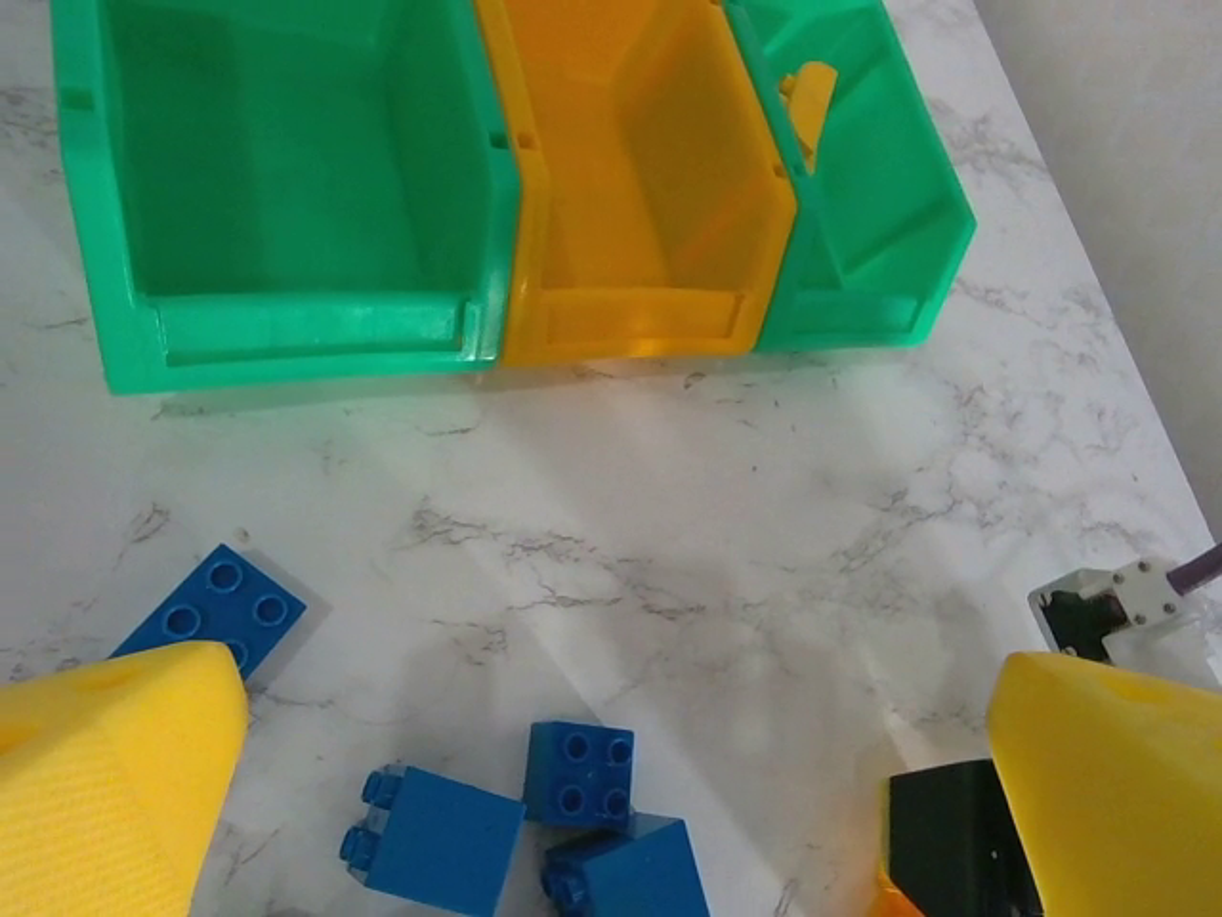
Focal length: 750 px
Q: Which one's nearer, the blue brick @ (579, 765) or the yellow bin?
A: the blue brick
Q: Can you estimate how wide the blue brick @ (579, 765) actually is (centimetres)?
A: about 3.5 centimeters
Q: Work out how far the blue lego @ (226, 602) is from the yellow bin @ (659, 209). I need it in centimetres.
A: about 25.5 centimeters
